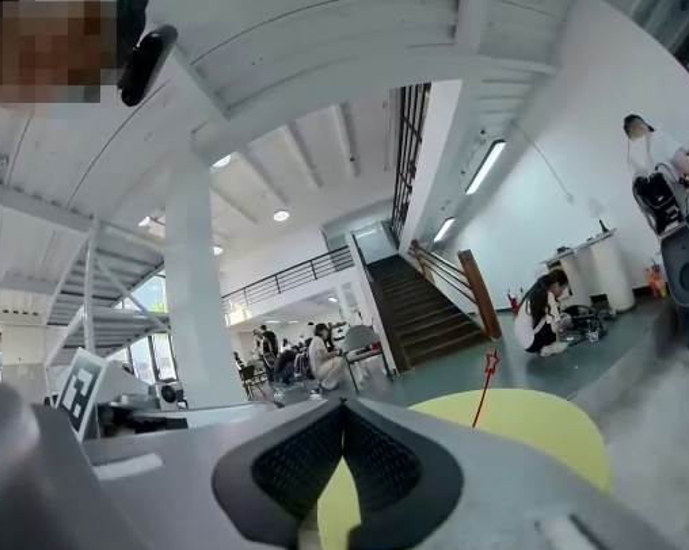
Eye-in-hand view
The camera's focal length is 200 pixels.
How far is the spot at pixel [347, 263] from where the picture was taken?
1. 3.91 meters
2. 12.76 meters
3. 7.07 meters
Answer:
3
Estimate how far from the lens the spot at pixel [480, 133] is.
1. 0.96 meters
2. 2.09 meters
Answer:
2
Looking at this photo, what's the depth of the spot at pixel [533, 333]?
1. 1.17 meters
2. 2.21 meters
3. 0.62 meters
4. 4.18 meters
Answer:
1
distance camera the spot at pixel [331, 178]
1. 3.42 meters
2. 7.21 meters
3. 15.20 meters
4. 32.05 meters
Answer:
2
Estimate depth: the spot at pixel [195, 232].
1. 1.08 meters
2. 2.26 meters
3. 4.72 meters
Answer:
1
